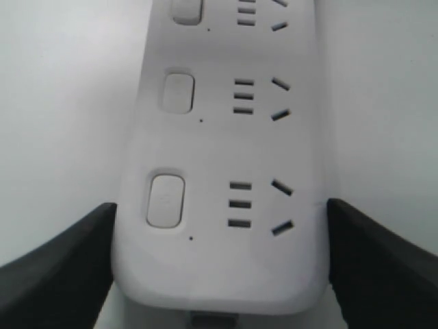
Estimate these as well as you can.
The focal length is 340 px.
Which one is farther, camera-wise: the strip at pixel (x=219, y=260) or pixel (x=276, y=81)? -> Pixel (x=276, y=81)
Estimate the distance from the camera to pixel (x=245, y=61). -> About 12.7 centimeters
Roughly how far is pixel (x=229, y=147) from the strip at pixel (x=219, y=260) in the actual scene? -> About 3.6 centimeters
